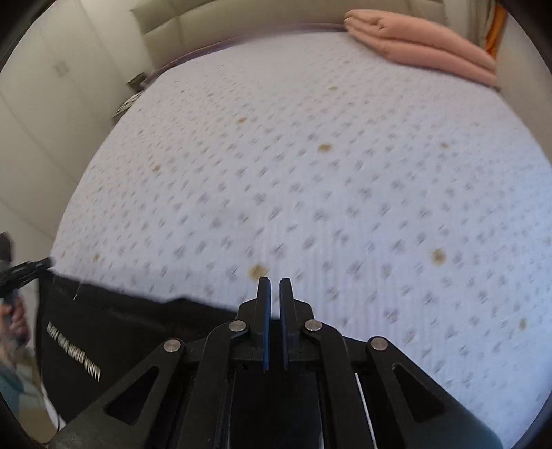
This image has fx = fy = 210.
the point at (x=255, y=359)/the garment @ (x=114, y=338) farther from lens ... garment @ (x=114, y=338)
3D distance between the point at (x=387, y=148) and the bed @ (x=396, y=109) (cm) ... 14.2
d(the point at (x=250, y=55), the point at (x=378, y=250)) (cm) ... 90.0
